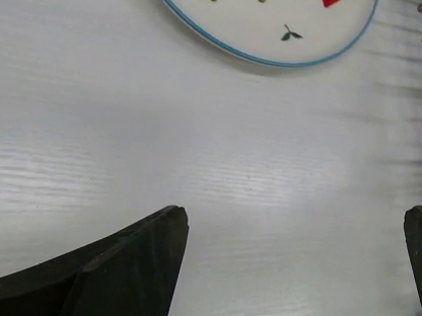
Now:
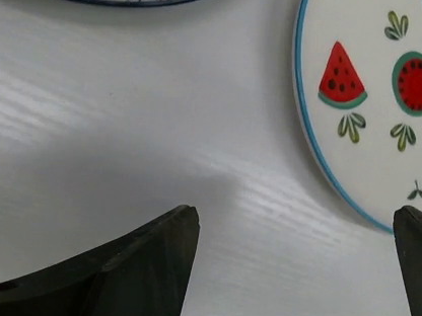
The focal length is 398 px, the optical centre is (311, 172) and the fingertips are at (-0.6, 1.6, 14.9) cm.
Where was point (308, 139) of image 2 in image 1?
[166, 3]
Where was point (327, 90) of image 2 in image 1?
out of view
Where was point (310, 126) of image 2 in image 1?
out of view
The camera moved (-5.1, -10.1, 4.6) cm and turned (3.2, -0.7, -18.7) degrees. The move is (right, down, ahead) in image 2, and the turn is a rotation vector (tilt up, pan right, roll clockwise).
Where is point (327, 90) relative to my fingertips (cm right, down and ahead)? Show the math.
Same point in image 1: out of view, so can't triangulate
Estimated depth ≈ 22.3 cm
Right of the camera = (x − centre x) × depth / focal length = (327 − 311) × 22.3 / 398 = 0.9 cm
Down from the camera = (y − centre y) × depth / focal length = (90 − 172) × 22.3 / 398 = -4.6 cm
Offset = (right, down, depth) − fingertips = (0.9, -4.6, 22.3) − (-0.6, 1.6, 14.9) = (1.5, -6.2, 7.4) cm
Is that point where the fingertips would close? no
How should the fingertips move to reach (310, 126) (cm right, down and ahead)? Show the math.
Same point in image 1: out of view, so can't triangulate
Estimated depth ≈ 20.6 cm
Right of the camera = (x − centre x) × depth / focal length = (310 − 311) × 20.6 / 398 = -0.1 cm
Down from the camera = (y − centre y) × depth / focal length = (126 − 172) × 20.6 / 398 = -2.4 cm
Offset = (right, down, depth) − fingertips = (-0.1, -2.4, 20.6) − (-0.6, 1.6, 14.9) = (0.5, -4.0, 5.7) cm
Is that point where the fingertips would close? no
